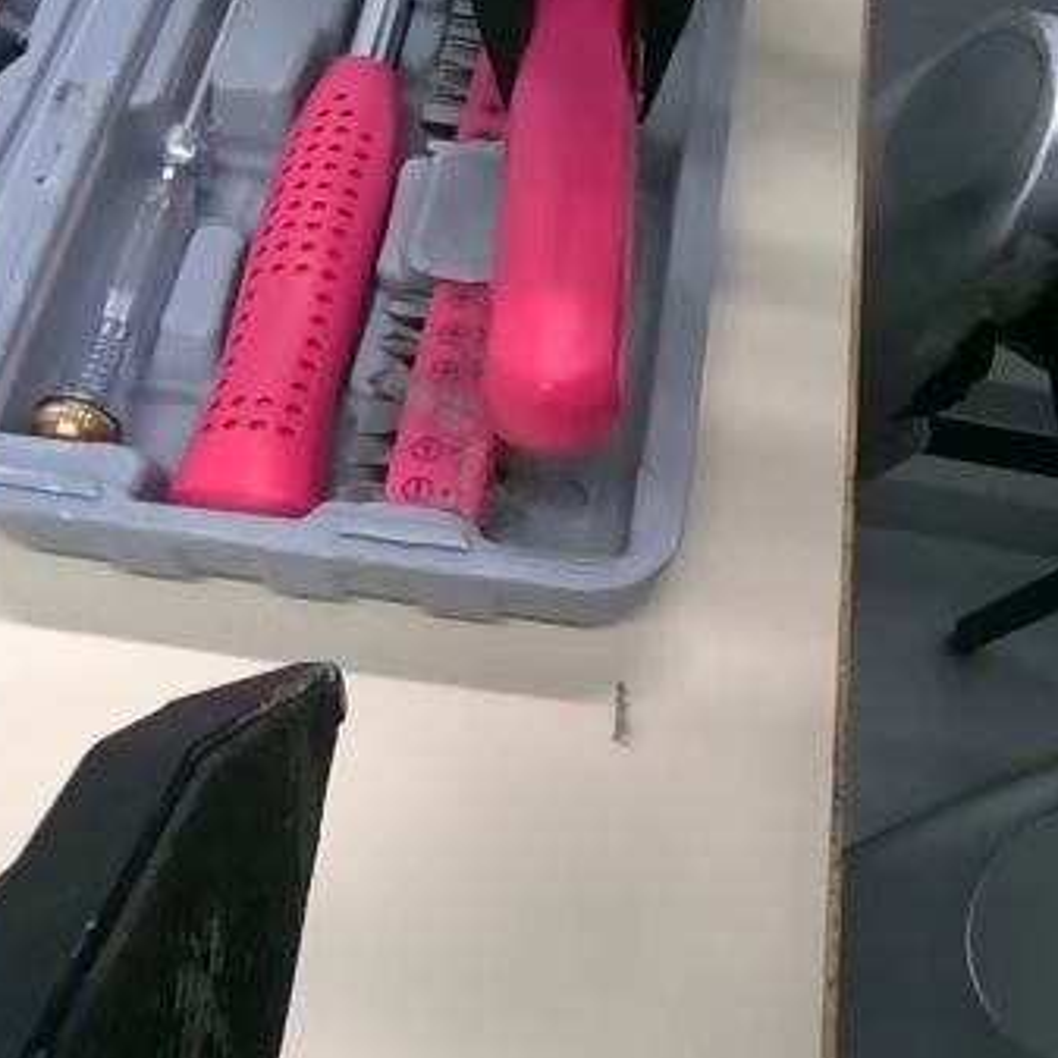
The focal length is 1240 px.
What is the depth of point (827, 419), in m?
0.240
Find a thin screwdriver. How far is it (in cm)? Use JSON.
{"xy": [259, 453], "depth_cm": 19.8}
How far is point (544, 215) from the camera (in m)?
0.185
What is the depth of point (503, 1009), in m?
0.186
